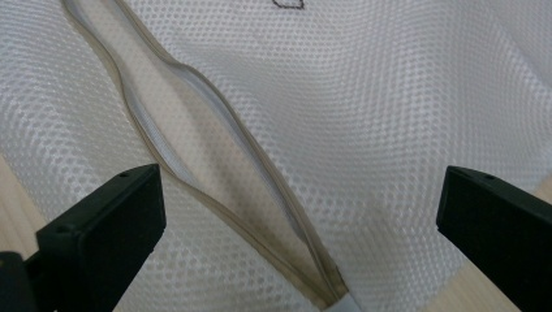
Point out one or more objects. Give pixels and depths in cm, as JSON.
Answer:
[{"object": "parted zipper", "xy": [215, 148], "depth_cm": 15.1}]

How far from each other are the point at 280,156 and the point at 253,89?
0.143ft

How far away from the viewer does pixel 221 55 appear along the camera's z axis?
0.556 ft

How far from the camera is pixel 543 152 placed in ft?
0.552

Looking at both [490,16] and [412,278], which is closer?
[412,278]

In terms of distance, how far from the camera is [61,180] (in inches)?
5.34

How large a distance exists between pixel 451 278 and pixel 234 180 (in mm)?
122

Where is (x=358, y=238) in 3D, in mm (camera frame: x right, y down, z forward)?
(40, 40, 137)

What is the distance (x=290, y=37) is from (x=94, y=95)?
4.74 inches

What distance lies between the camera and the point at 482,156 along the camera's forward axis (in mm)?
162

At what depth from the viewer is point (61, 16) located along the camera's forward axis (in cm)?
16.6

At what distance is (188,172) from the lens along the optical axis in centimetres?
15.0

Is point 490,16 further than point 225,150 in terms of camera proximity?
Yes

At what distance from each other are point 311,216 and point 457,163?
0.091 m

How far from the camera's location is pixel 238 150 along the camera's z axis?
14.8cm

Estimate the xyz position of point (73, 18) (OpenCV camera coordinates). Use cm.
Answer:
(-12.1, -8.2, 16.8)

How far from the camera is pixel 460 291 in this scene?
147 mm
